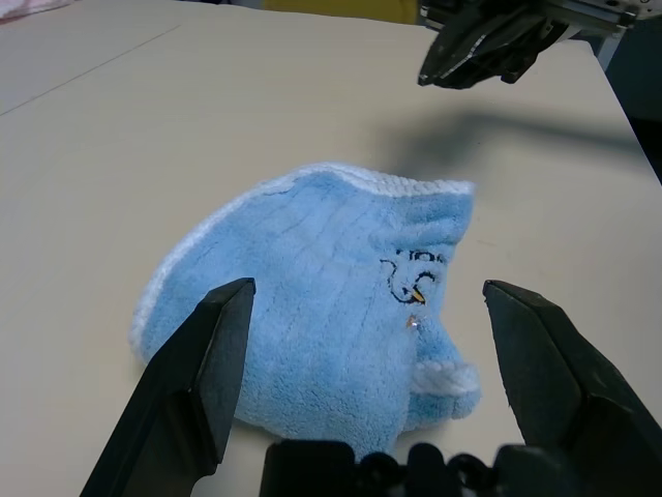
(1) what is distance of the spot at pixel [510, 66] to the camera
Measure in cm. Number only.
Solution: 28.2
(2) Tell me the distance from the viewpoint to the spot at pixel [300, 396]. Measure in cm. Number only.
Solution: 15.5
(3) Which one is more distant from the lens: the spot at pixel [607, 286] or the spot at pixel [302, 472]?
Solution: spot at pixel [607, 286]
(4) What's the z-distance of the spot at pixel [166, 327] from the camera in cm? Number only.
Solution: 18.0
